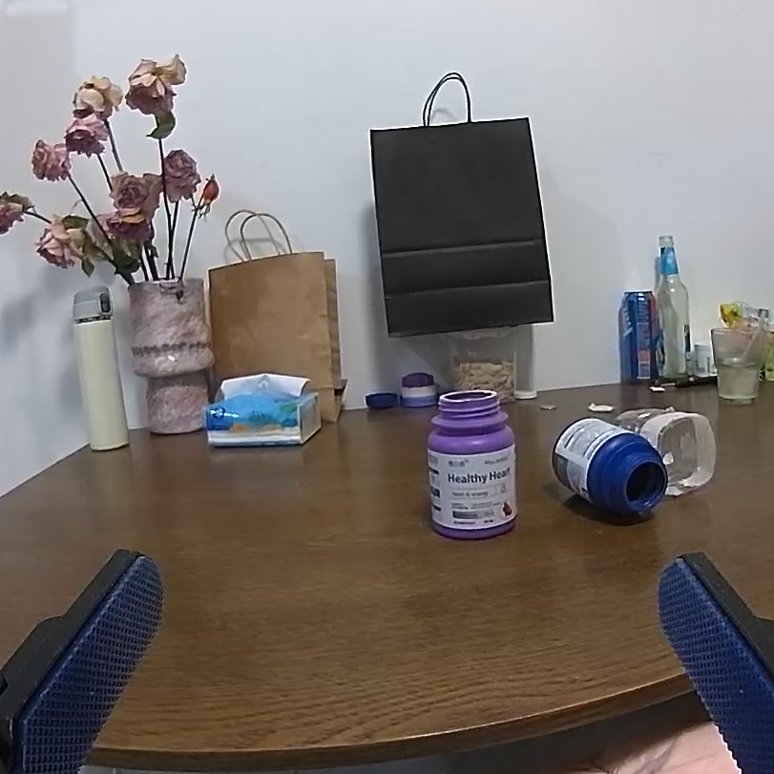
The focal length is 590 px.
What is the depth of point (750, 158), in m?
1.02
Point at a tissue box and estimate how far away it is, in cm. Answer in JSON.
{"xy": [264, 419], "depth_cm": 73.8}
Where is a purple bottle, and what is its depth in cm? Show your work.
Pixel: (471, 465)
Edges: (427, 465), (515, 463)
Apparent span = sqrt((515 - 427)^2 + (465 - 463)^2) = 88 px
Real span: about 6.3 cm
Depth = focal length * real span / apparent span = 590 * 6.3 / 88 = 42.2 cm
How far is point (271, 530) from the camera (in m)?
0.45
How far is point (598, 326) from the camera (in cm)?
103.2
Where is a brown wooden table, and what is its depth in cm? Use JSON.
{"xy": [316, 636], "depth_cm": 29.5}
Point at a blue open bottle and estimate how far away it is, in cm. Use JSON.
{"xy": [606, 465], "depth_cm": 40.3}
